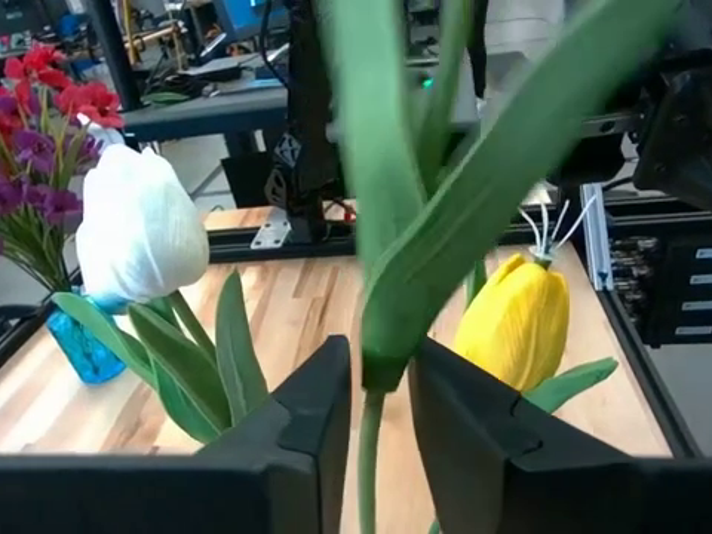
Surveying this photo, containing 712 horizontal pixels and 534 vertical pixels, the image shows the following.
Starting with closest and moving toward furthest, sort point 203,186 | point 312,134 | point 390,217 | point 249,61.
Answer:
point 390,217 < point 312,134 < point 249,61 < point 203,186

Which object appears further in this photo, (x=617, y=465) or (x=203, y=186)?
(x=203, y=186)

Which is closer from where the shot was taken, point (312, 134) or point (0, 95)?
point (0, 95)

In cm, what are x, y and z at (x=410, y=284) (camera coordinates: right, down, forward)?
(1.0, 0.3, 9.1)

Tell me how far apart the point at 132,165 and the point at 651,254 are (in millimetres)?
670

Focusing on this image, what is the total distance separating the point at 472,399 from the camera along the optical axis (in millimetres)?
74

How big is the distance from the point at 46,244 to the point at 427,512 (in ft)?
1.359

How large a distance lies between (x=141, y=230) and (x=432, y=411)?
0.101 m

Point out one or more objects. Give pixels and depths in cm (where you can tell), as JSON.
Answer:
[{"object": "stem", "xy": [370, 445]}, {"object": "white bud", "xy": [140, 223], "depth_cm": 13.9}, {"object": "yellow bud", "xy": [515, 322], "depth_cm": 14.5}]

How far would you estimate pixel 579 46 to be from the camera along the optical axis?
2.81 inches

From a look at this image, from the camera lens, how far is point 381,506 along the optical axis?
14.72 inches

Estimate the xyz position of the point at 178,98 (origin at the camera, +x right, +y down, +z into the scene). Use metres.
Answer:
(-0.391, -0.371, 1.042)

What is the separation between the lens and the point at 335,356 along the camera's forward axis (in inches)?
3.59

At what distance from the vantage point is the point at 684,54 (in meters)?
0.197

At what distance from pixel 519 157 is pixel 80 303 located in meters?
0.181

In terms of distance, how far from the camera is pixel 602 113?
21.0cm

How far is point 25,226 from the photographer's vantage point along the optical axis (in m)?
0.410

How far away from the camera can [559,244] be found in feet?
2.075
